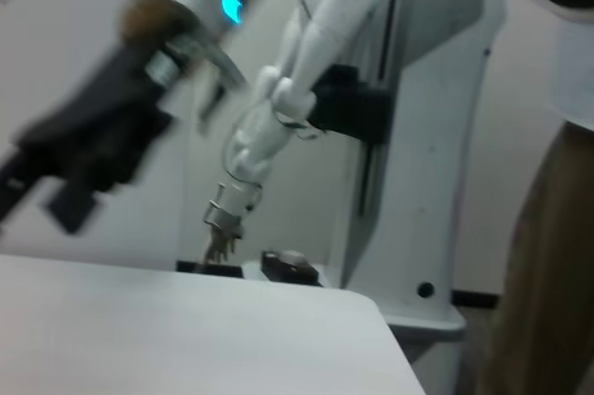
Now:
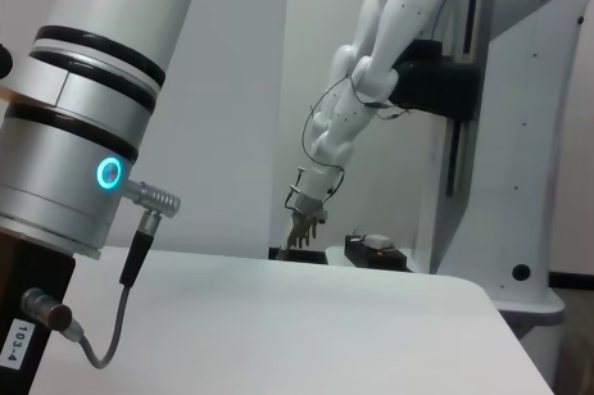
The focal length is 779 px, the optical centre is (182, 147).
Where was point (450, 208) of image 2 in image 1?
[361, 227]
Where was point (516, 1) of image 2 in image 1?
[428, 32]
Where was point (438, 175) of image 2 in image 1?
[351, 195]
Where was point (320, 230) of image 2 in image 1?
[238, 245]
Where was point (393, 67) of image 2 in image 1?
[311, 89]
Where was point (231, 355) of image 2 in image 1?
[129, 366]
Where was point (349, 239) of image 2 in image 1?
[265, 254]
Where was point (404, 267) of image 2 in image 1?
[316, 282]
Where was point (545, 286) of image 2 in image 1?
[448, 304]
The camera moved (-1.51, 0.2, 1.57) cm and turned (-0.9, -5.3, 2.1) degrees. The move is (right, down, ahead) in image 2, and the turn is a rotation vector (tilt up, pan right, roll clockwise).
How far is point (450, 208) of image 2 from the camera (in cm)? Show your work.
Same point in image 1: (361, 227)
Lens distortion: small
With the camera's turn undone = (361, 227) rotated by (0.9, 5.3, -2.1) degrees = (441, 208)
Shift in x = 441 - 450 = -9 px, too small to triangulate
Depth ≈ 198.6 cm
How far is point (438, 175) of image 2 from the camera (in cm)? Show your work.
Same point in image 1: (351, 195)
Lens distortion: small
With the camera's turn undone = (351, 195) rotated by (0.9, 5.3, -2.1) degrees = (430, 176)
Shift in x = 430 - 438 = -8 px, too small to triangulate
Depth ≈ 200.5 cm
